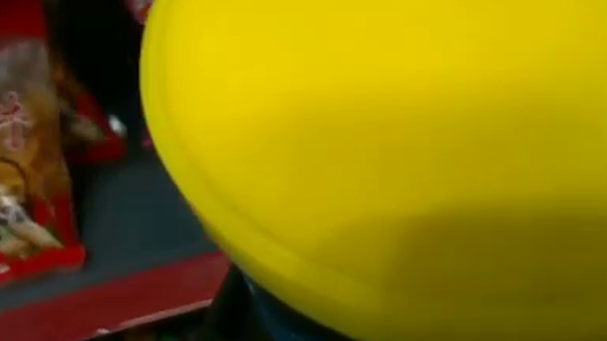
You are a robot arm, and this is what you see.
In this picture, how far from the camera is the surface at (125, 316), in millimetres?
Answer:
379
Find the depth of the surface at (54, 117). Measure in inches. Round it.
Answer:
19
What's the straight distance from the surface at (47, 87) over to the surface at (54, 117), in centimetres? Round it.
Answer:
3
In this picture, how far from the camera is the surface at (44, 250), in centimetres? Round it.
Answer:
40
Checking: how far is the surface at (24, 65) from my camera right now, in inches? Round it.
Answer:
19
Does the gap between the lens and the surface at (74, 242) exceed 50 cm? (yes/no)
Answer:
no
